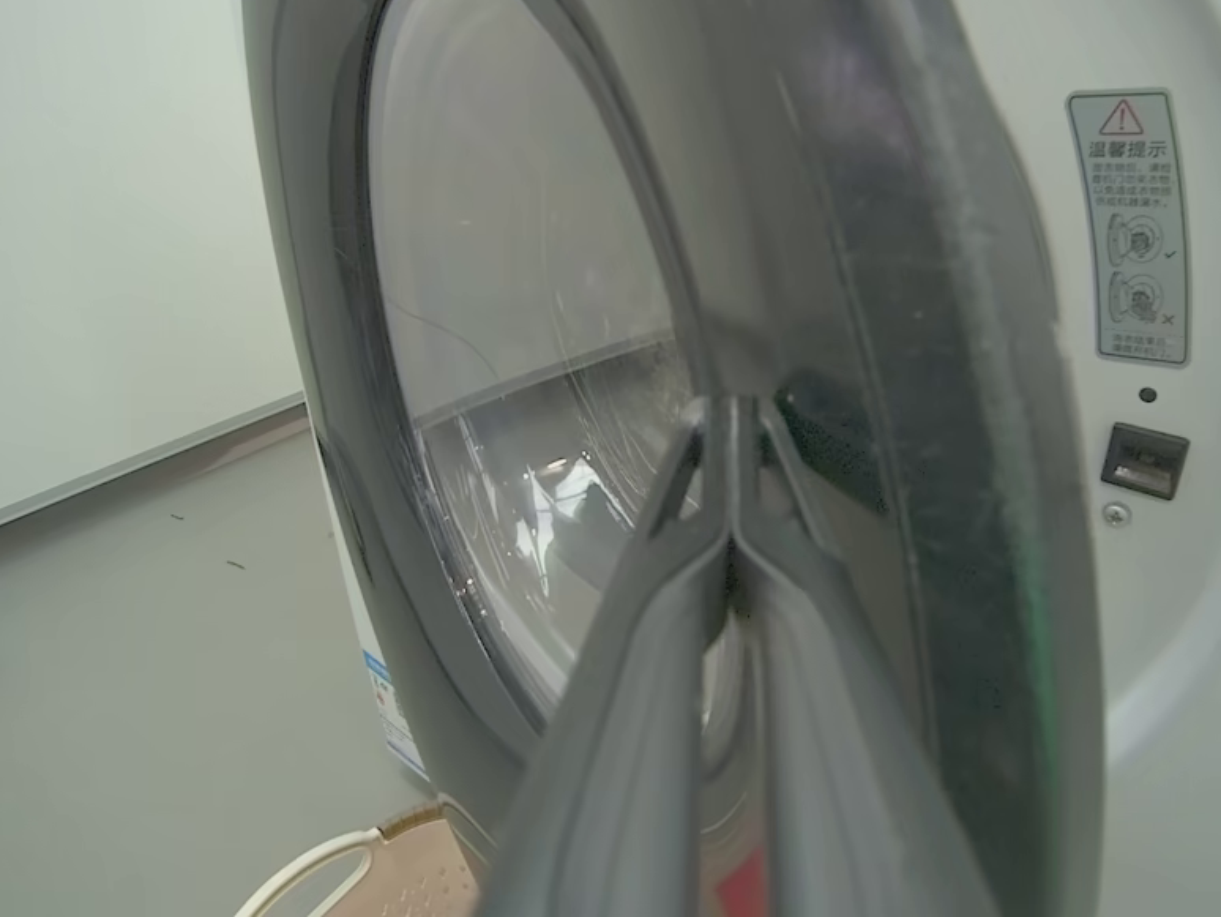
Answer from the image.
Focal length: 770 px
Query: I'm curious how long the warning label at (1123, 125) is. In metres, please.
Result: 0.076 metres
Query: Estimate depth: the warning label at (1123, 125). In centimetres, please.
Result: 20.7 centimetres
